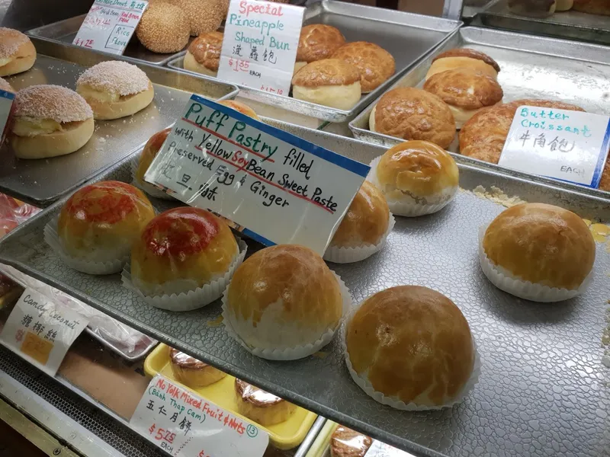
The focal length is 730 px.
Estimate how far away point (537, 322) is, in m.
0.455
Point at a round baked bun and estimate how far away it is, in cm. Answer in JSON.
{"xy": [411, 348], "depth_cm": 40.0}
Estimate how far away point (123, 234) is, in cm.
48.4
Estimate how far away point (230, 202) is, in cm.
48.6
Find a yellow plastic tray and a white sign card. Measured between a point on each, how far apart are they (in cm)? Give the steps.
Yellow plastic tray: at (228, 401), depth ≈ 55.6 cm
White sign card: at (256, 176), depth ≈ 48.0 cm
Difference across the image ≈ 16.8 cm
Depth difference = 55.6 - 48.0 = 7.6 cm
Distance = sqrt(difference across the image^2 + depth difference^2) = sqrt(16.8^2 + 7.6^2) = 18.4 cm
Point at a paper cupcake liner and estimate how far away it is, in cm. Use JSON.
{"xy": [400, 402], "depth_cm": 39.7}
